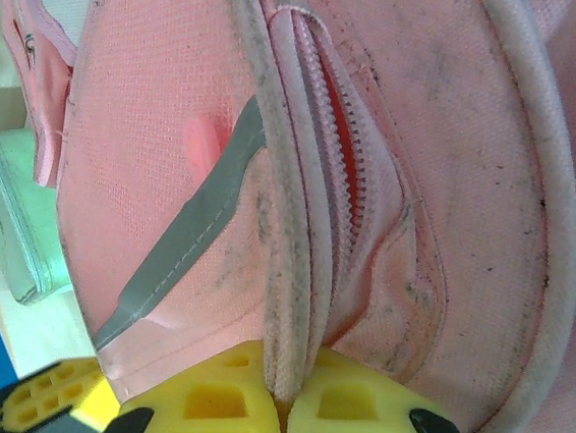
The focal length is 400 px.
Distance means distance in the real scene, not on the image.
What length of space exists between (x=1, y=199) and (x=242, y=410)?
56.0 cm

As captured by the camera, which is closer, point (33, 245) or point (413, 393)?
point (413, 393)

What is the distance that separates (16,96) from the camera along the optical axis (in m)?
0.63

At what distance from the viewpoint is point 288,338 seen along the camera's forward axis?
6.7 cm

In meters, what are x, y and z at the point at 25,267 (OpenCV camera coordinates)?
(-0.339, 0.066, 0.502)

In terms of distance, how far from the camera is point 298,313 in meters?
0.07

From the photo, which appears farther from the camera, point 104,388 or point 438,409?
point 104,388

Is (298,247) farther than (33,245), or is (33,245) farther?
(33,245)

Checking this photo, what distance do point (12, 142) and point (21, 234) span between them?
125 mm

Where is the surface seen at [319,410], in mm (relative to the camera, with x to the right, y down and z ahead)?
(5, 32, 65)

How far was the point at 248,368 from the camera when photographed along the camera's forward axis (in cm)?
7.7

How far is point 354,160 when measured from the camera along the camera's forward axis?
7.4cm

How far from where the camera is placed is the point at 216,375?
0.243 feet

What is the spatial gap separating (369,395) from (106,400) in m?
0.21

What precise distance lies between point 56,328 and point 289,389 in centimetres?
77.7

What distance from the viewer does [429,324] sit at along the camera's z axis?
3.51 inches

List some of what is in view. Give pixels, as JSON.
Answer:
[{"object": "pink zip", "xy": [344, 170]}]

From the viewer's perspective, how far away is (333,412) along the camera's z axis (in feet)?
0.23
